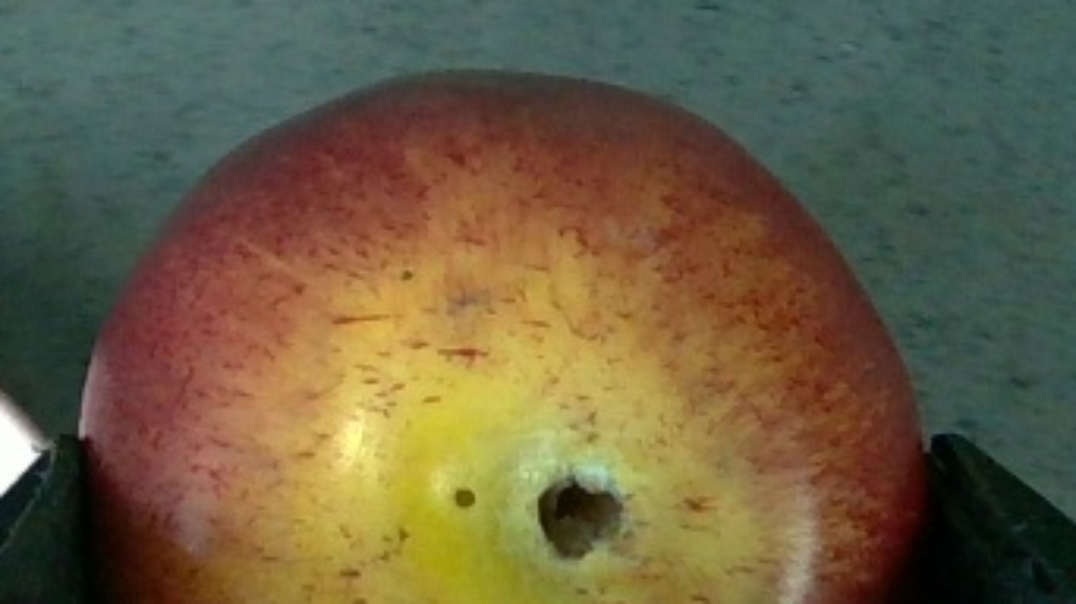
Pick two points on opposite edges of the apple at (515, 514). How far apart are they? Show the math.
Physical size: about 6.1 cm
Opposite edges: (90, 521), (924, 508)
Size in the image = sqrt((924 - 90)^2 + (521 - 508)^2) = 834 px
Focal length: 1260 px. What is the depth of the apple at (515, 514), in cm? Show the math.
Distance from the camera = focal length * physical size / size in the image = 1260 * 6.1 / 834 = 9.2 cm
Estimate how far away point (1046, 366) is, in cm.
28.6
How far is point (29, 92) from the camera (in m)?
0.29
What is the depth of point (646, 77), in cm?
31.3
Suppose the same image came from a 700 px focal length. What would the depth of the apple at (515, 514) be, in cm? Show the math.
Distance from the camera = focal length * physical size / size in the image = 700 * 6.1 / 834 = 5.1 cm
